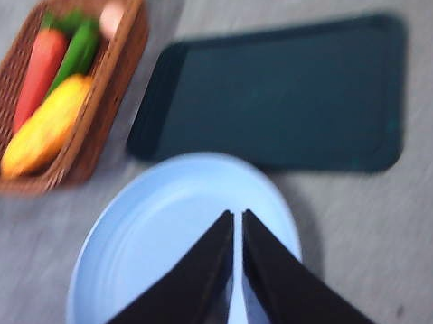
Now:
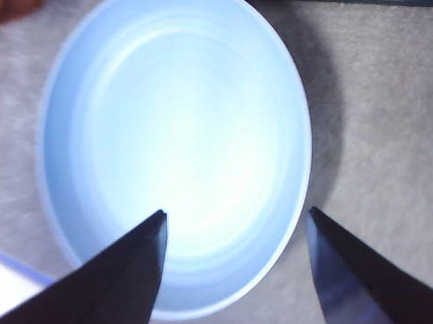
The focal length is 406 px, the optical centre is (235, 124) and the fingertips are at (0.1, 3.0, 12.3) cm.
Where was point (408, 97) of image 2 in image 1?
[365, 232]
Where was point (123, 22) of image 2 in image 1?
[158, 184]
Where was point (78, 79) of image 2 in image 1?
[114, 228]
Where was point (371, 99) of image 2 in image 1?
[340, 236]
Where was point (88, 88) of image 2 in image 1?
[119, 238]
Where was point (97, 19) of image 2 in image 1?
[140, 182]
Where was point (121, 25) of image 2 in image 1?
[156, 187]
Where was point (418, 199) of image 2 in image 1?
[383, 306]
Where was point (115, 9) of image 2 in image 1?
[155, 176]
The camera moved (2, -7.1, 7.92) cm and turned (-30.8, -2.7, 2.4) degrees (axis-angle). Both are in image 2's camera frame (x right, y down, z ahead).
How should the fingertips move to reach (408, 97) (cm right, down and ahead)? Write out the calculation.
Same point in image 1: (365, 232)
Lens distortion: small
Without the rotation = (365, 232) rotated by (30.8, 2.7, -2.4) degrees = (388, 2)
Parallax in y = 2 - 97 = -95 px
Pixels from centre = 2 - 124 = -122 px
Depth = (focal length · move down - pixels from centre · move ahead) / parallax = (406 · (-7.1) - (-122) · 7.92) / (-95) = (-2882.6 - (-966.24)) / (-95) = -1916.36 / (-95) = 20.2 cm
Right of the camera = (x - centre x) · depth / focal length = (408 - 235) · 20.2 / 406 = 8.6 cm
Down from the camera = (y - centre y) · depth / focal length = (97 - 124) · 20.2 / 406 = -1.3 cm
Offset = (right, down, depth) - fingertips = (8.6, -1.3, 20.2) - (0.1, 3.0, 12.3) = (8.5, -4.3, 7.9) cm
Between the fingers? no
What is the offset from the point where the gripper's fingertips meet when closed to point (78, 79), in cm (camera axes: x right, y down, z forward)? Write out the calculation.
Same point in image 1: (114, 228)
Lens distortion: small
Without the rotation = (114, 228) rotated by (30.8, 2.7, -2.4) degrees = (134, 9)
Parallax in y = 9 - 79 = -70 px
Pixels from centre = 9 - 124 = -115 px
Depth = (focal length · move down - pixels from centre · move ahead) / parallax = (406 · (-7.1) - (-115) · 7.92) / (-70) = (-2882.6 - (-910.8)) / (-70) = -1971.8 / (-70) = 28.2 cm
Right of the camera = (x - centre x) · depth / focal length = (78 - 235) · 28.2 / 406 = -10.9 cm
Down from the camera = (y - centre y) · depth / focal length = (79 - 124) · 28.2 / 406 = -3.1 cm
Offset = (right, down, depth) - fingertips = (-10.9, -3.1, 28.2) - (0.1, 3.0, 12.3) = (-11.0, -6.1, 15.9) cm
Between the fingers? no
